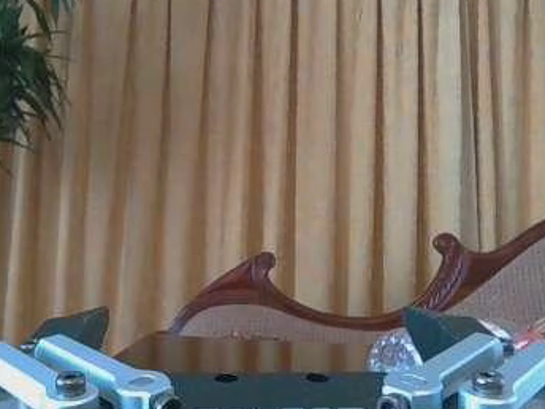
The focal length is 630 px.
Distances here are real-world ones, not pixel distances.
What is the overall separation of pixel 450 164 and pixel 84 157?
4.755ft

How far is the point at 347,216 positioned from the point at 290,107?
0.493m

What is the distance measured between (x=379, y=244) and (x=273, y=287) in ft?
2.216

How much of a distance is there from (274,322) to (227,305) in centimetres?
15.5

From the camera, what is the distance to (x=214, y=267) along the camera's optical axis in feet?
8.111

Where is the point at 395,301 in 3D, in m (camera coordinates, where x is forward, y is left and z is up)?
(2.403, -0.457, -0.364)

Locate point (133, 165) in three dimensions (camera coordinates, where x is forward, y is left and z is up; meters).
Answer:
(2.507, 0.566, 0.159)

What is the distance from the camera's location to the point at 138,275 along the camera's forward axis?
2.500 m

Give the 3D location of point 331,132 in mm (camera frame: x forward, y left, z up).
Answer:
(2486, -232, 287)

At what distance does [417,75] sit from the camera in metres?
2.469

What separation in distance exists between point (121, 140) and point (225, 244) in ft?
1.988

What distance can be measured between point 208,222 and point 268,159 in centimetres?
35.1

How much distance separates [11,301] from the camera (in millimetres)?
2438

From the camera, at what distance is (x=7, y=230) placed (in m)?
2.477

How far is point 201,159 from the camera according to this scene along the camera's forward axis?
251.2 centimetres

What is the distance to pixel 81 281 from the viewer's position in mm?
2481

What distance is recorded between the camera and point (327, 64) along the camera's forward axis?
2507mm

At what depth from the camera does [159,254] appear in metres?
2.498
